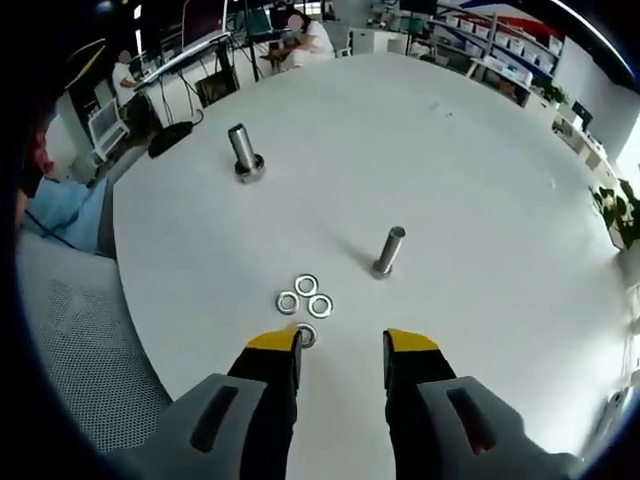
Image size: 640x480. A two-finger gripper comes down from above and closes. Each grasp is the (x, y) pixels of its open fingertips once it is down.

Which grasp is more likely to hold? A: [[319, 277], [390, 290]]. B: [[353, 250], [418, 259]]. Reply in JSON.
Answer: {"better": "B", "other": "misses"}

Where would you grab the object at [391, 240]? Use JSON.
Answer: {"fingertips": [[355, 238], [419, 271]]}

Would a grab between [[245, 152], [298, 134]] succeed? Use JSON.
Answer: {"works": false, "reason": "finger_hits_object"}

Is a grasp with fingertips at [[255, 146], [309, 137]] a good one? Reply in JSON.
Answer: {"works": false, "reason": "finger_hits_object"}

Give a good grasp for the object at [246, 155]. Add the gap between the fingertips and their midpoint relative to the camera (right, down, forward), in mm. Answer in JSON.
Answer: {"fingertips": [[230, 156], [257, 146]], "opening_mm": 31, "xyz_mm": [-99, -94, 199]}

